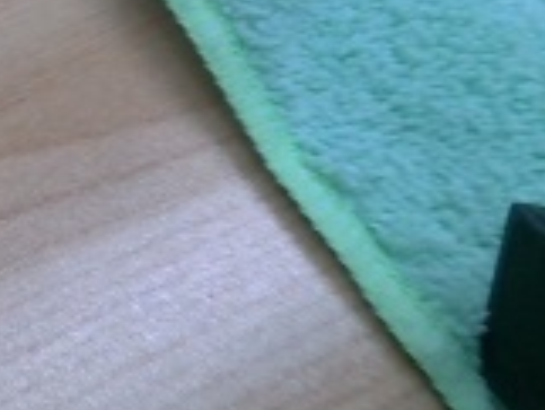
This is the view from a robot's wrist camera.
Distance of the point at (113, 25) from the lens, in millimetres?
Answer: 121 millimetres.
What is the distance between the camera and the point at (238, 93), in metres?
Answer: 0.117 metres.
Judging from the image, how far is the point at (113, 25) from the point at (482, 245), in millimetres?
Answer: 66 millimetres.
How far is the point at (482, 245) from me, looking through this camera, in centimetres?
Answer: 11.1 centimetres.
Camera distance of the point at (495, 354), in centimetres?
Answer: 10.1 centimetres.
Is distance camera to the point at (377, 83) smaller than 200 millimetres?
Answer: Yep.
